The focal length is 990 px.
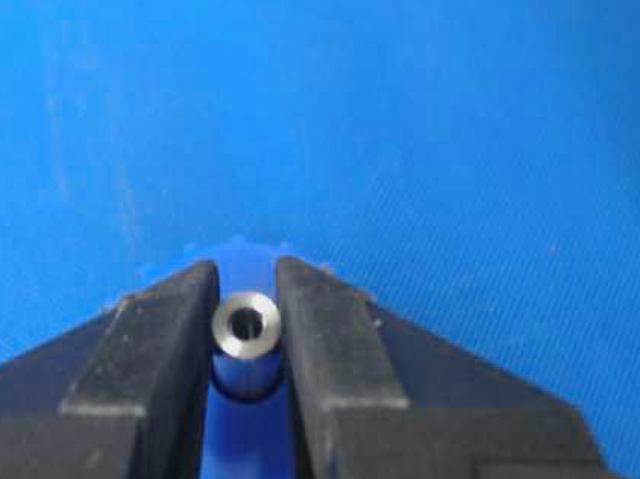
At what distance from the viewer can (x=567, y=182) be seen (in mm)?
246

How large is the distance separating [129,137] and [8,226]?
1.45 inches

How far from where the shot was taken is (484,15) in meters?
0.267

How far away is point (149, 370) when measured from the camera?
4.16 inches

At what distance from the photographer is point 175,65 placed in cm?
25.0

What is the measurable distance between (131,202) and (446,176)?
0.077 m

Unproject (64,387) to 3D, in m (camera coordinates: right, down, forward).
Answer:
(-0.026, 0.015, 0.097)

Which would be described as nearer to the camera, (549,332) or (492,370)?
(492,370)

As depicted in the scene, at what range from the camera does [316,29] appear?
25.9cm

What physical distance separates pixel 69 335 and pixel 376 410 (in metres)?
0.040

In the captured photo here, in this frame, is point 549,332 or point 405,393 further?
point 549,332

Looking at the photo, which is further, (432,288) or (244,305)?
(432,288)

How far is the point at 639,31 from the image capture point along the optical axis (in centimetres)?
27.0

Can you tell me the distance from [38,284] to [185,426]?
0.102 metres

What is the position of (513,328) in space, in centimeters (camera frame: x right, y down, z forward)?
(4.4, 2.0, 22.7)

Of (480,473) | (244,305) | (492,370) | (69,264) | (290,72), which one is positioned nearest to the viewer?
(480,473)

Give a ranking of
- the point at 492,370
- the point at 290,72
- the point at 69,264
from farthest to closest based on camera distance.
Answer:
the point at 290,72
the point at 69,264
the point at 492,370

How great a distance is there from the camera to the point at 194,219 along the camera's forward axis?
0.756 ft

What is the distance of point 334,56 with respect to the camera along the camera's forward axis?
25.6cm

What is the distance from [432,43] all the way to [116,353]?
0.174 meters

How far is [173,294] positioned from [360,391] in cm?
4.3

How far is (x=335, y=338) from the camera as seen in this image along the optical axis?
0.387ft

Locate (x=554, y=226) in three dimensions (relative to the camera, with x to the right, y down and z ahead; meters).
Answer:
(0.056, -0.003, 0.240)
